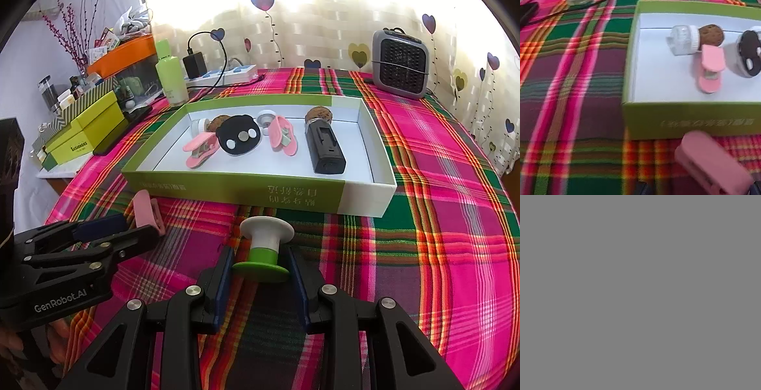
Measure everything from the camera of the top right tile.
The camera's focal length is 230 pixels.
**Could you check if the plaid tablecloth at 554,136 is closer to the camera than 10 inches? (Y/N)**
Y.

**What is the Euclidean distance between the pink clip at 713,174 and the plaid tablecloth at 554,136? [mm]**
About 114 millimetres, straight-line.

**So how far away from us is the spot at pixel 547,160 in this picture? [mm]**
The spot at pixel 547,160 sits about 144 millimetres away.

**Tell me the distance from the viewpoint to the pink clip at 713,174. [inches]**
It's roughly 4.2 inches from the lens.

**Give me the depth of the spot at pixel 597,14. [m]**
The depth is 0.283 metres.

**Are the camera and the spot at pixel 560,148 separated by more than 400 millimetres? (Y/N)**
N.

